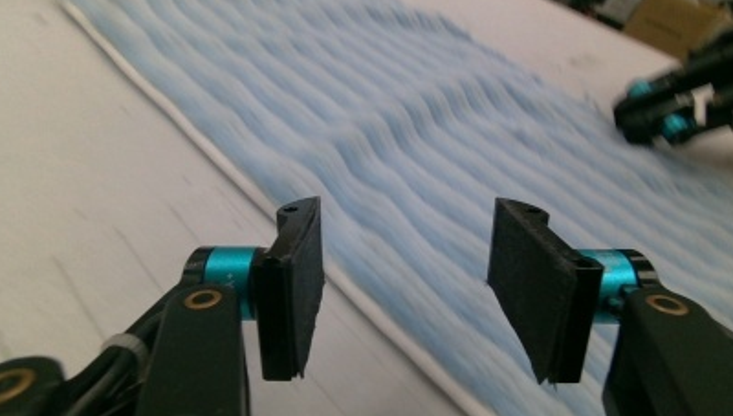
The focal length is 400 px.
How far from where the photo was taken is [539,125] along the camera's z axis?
0.887 ft

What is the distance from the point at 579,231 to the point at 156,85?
231 millimetres

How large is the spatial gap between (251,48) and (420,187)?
0.149m

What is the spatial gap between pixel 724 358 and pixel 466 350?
9.2 centimetres

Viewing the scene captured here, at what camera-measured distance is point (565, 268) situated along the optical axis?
0.235ft

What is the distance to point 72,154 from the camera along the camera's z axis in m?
0.163

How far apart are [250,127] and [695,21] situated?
298.9cm

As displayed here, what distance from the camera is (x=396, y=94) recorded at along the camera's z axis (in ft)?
0.839

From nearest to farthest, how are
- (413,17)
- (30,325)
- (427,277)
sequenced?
(30,325), (427,277), (413,17)

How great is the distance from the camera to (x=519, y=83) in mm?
311

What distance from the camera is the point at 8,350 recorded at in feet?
0.358

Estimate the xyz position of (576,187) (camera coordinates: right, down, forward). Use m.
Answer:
(0.120, -0.012, 0.227)

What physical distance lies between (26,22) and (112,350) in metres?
0.252

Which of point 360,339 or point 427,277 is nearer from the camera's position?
point 360,339

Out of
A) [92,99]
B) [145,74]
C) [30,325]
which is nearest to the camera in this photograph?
[30,325]

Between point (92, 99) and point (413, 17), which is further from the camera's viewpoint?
point (413, 17)

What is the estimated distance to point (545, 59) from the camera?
362 millimetres

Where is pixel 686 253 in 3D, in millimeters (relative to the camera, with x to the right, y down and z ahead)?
(169, 24, 207)

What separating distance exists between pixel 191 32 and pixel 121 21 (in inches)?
1.58

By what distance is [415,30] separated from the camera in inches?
13.45

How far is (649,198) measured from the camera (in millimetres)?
236

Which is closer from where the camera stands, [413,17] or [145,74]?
[145,74]

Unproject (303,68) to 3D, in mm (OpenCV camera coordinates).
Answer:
(-40, -88, 253)
